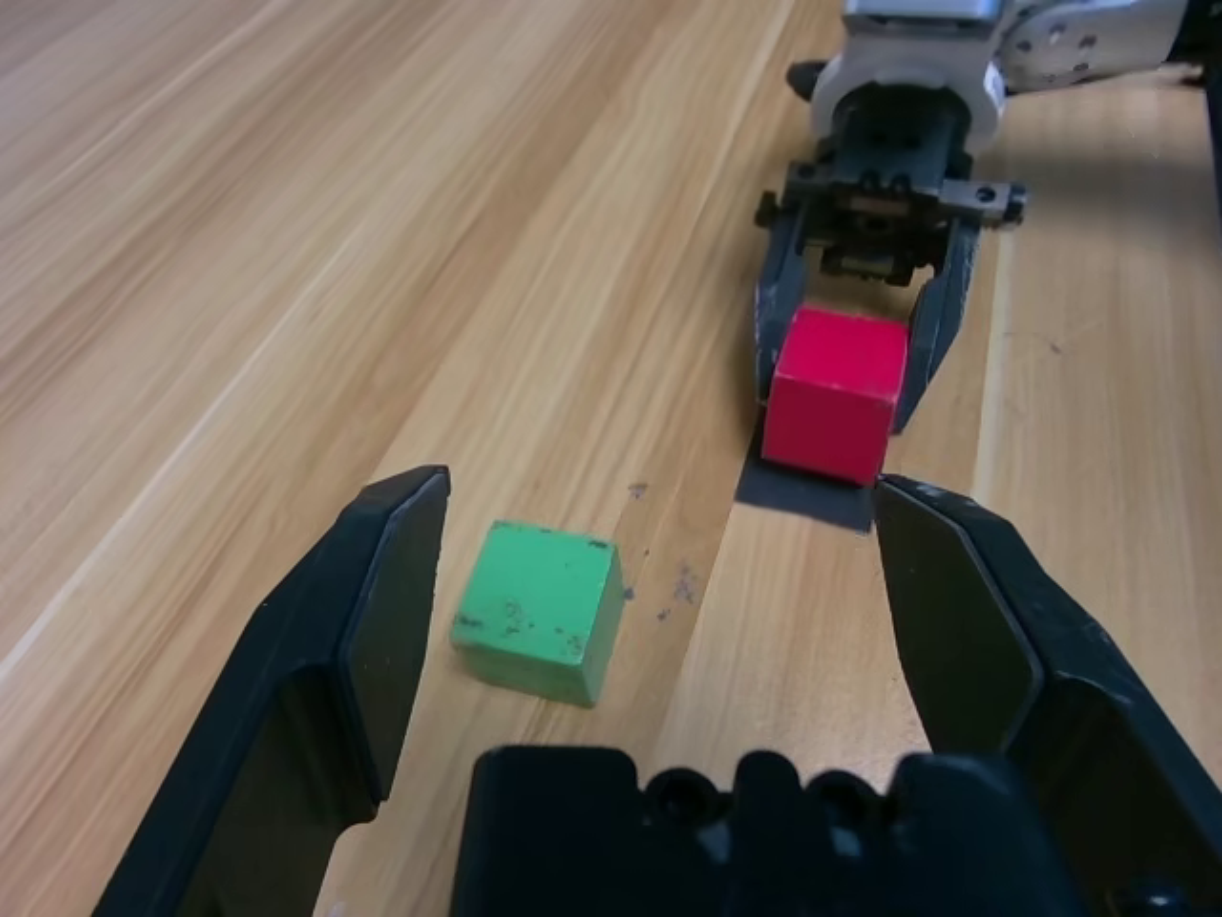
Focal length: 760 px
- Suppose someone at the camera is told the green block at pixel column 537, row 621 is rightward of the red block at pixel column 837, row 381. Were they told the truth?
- No.
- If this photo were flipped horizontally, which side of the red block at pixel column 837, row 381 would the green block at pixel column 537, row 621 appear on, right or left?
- Right.
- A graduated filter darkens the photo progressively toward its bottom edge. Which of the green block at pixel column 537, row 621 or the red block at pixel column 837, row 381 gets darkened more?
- The green block.
